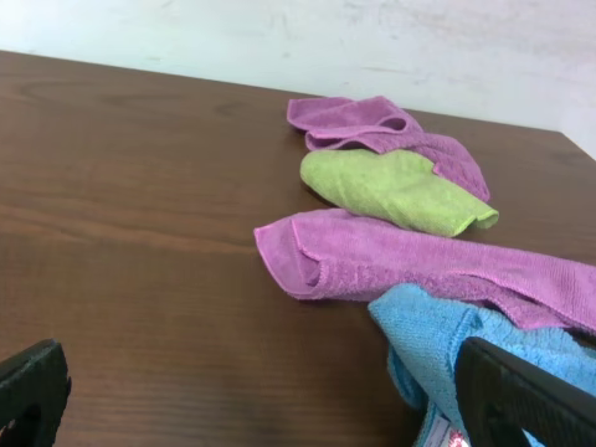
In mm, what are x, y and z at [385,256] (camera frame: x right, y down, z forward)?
(70, 27, 335)

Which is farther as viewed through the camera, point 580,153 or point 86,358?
point 580,153

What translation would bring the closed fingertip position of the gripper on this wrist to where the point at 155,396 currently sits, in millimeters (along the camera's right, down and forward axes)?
(-73, 67, 133)

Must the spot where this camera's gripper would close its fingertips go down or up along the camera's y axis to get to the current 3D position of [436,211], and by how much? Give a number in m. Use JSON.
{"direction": "up", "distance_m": 0.045}

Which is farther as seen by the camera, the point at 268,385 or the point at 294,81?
the point at 294,81

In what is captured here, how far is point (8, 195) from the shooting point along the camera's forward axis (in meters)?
0.32

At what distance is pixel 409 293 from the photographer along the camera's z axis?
0.848 feet

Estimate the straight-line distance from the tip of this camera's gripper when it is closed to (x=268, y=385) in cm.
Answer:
16.9

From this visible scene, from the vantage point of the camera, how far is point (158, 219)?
0.34m

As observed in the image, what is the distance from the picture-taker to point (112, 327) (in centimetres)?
25.2

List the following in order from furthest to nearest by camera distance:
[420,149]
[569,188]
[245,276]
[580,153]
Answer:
[580,153], [569,188], [420,149], [245,276]

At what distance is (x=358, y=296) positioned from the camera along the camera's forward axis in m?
0.29

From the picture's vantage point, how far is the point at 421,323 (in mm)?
229

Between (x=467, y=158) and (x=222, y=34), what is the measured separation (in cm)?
35.7

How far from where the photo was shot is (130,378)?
23.1 cm

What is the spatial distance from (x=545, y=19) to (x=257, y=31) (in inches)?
15.49

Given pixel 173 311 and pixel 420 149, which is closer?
pixel 173 311

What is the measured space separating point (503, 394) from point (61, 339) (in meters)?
0.25

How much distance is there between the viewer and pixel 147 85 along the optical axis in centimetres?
52.0

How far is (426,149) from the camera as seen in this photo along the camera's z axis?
449 mm

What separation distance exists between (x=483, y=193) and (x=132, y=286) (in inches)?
14.16

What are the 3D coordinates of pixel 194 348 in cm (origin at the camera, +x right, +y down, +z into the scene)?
(-6.7, 8.1, 25.6)

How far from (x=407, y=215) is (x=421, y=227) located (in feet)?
0.05

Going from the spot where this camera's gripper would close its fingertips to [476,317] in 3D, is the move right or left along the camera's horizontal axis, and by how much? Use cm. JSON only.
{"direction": "right", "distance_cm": 10.7}

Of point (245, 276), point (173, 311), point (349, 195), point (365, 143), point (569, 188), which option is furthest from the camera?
point (569, 188)

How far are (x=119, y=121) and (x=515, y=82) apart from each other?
57.0cm

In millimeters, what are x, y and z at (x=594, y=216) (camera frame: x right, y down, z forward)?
(343, -8, 506)
